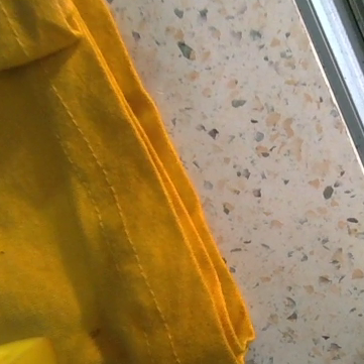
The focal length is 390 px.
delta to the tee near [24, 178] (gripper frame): 0.058 m to the left, 0.033 m up and 0.033 m forward
